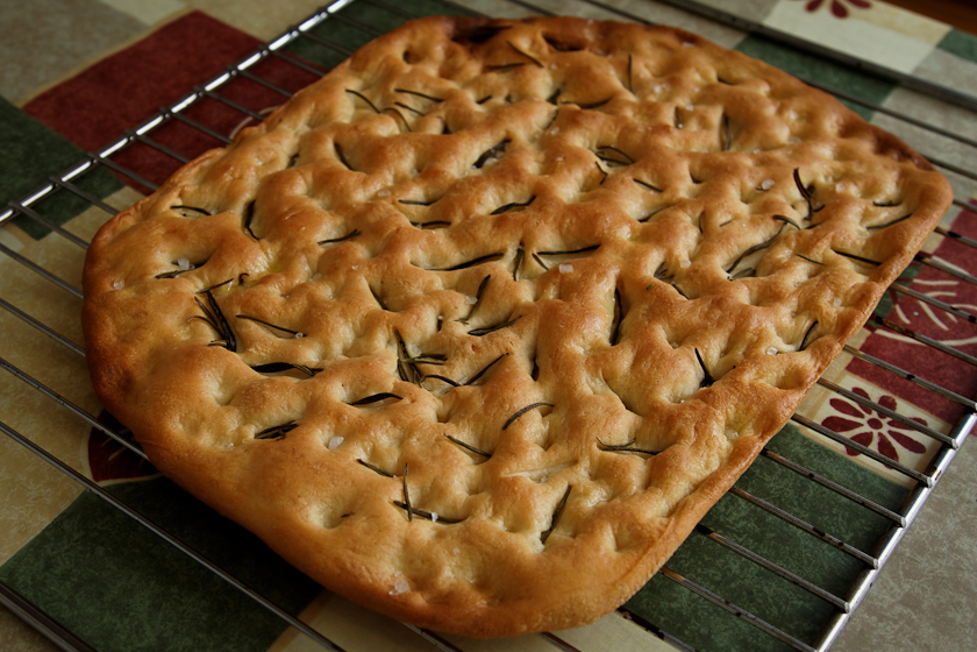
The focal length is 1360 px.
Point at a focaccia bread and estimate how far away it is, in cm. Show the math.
Position in the image: (497, 309)
Edges: (107, 408), (945, 186)
Span in the image = √((945 − 107)² + (408 − 186)²) = 867 px
Physical span ≈ 31.0 cm
Depth = focal length × physical span / span in the image = 1360 × 31.0 / 867 = 48.6 cm
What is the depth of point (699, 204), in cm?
51.5
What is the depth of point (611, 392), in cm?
46.0
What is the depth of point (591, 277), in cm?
48.9
